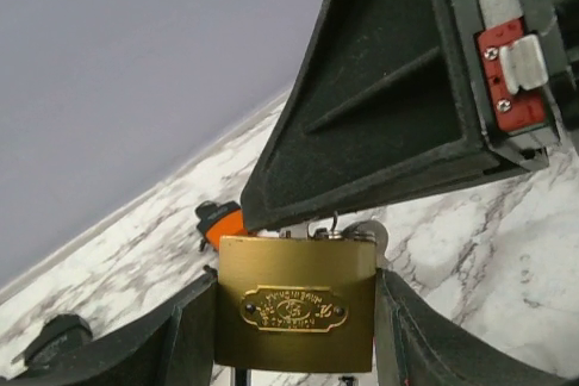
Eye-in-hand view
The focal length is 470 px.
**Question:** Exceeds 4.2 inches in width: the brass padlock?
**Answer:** No.

